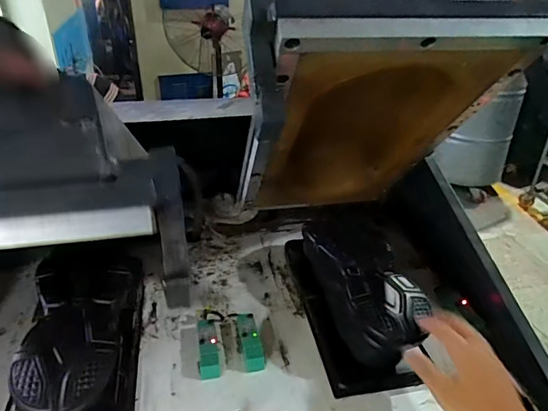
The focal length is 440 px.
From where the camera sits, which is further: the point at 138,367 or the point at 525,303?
the point at 525,303

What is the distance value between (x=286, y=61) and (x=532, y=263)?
2658 mm

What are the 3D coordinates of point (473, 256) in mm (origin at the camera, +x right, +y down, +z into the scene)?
(313, 80, 677)

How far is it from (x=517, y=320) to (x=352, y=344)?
229 mm

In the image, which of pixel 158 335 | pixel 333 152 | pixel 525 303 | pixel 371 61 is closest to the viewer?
pixel 371 61

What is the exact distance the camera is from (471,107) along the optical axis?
0.551m

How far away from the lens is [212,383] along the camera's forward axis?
571 millimetres

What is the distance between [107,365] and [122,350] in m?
0.099

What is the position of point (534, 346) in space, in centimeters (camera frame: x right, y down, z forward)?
(34.1, 18.5, 56.2)

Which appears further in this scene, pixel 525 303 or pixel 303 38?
pixel 525 303

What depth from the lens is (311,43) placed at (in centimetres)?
38.9

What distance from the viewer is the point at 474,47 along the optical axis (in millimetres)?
427

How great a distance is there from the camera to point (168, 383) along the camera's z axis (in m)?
0.570

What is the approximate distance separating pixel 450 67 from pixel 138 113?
1.939 feet

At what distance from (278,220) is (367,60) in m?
0.547

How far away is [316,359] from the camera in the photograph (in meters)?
0.605

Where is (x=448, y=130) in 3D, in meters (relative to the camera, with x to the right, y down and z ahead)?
(0.245, -0.105, 0.608)

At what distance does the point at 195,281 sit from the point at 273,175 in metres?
0.242

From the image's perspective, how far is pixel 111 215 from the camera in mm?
344

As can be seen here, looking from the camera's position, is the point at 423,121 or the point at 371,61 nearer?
the point at 371,61

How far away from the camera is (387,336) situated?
532 millimetres

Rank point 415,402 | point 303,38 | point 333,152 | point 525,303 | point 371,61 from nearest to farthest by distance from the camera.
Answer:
point 303,38
point 371,61
point 415,402
point 333,152
point 525,303

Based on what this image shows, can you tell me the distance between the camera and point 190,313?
688 millimetres
